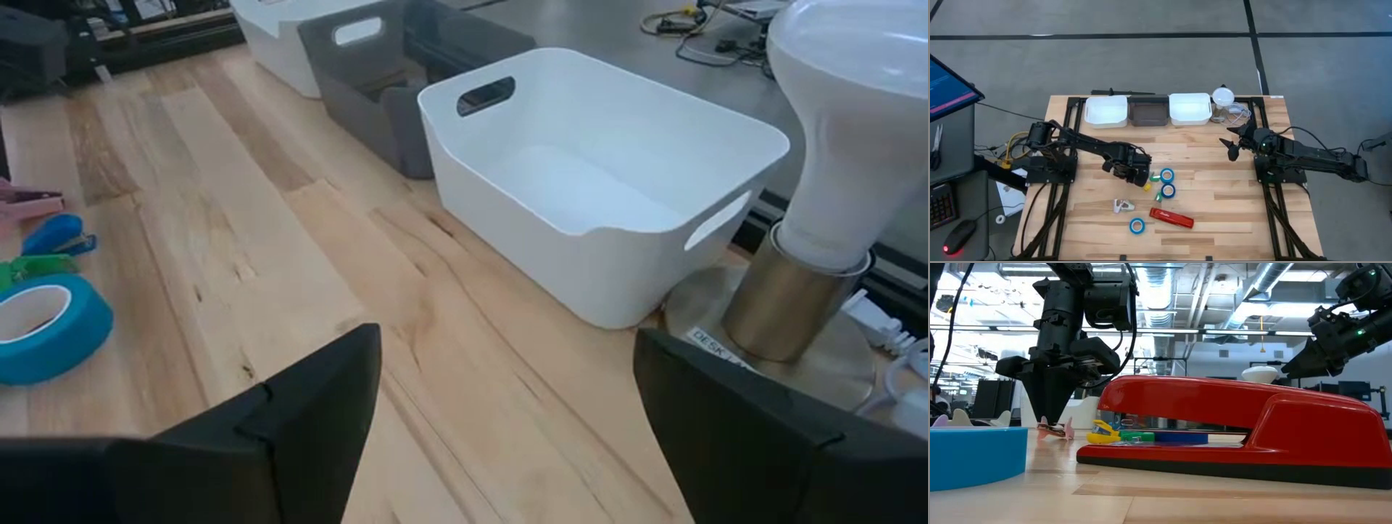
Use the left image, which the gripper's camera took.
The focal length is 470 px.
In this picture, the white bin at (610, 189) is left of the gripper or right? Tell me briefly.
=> Aligning the TCP with the white bin at (610, 189) requires a shift to the right.
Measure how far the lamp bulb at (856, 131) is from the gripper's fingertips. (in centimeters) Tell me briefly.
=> Right now, the lamp bulb at (856, 131) is 12.9cm from the gripper tips.
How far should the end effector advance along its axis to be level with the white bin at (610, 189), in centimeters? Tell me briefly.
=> The gripper's remaining advance to be level with the white bin at (610, 189) is 26.4cm.
